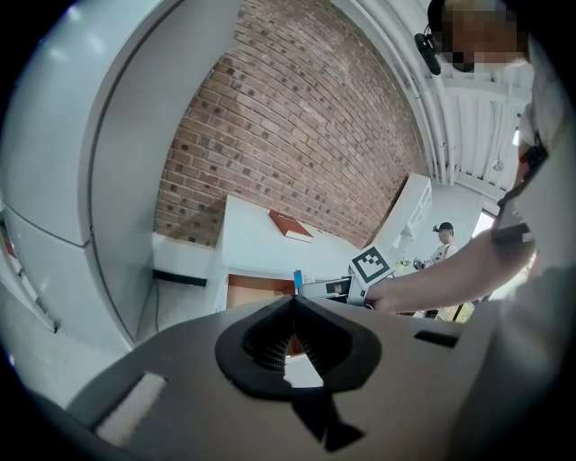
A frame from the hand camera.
camera depth of the surface at (337, 185) (m): 1.09
direct distance the surface at (370, 249)–the surface at (333, 282) (m): 0.09
the surface at (370, 249) z distance from camera (m): 0.23
